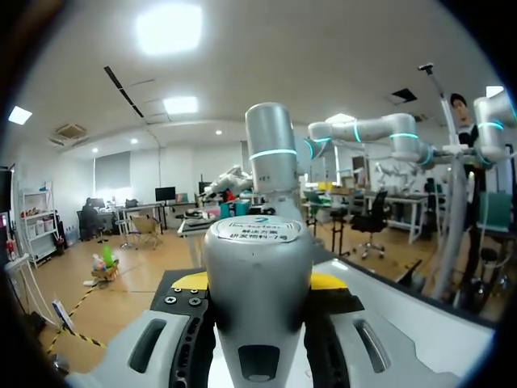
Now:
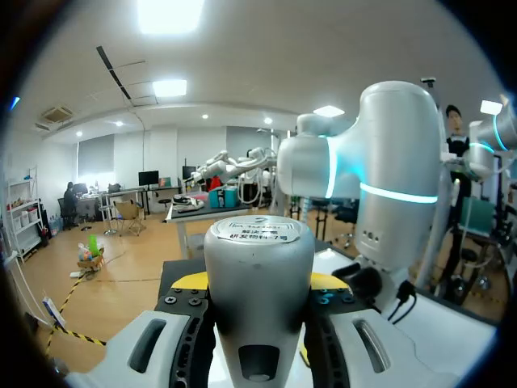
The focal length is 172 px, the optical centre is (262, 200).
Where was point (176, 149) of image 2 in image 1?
[192, 165]
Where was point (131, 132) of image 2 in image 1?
[146, 149]
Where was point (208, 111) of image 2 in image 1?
[222, 127]
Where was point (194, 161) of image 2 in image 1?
[210, 177]
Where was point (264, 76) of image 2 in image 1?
[272, 88]
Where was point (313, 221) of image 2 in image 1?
[329, 232]
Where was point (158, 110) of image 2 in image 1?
[172, 127]
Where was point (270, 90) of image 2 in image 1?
[279, 103]
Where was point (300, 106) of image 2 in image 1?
[311, 116]
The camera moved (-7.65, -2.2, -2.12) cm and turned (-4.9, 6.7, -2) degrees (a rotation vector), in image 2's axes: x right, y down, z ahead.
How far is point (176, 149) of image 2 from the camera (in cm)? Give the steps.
Same point in image 1: (192, 165)
Lens distortion: too large to triangulate
Depth by eye ≈ 420.7 cm
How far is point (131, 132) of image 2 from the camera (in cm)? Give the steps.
Same point in image 1: (146, 149)
Lens distortion: too large to triangulate
Depth by eye ≈ 352.6 cm
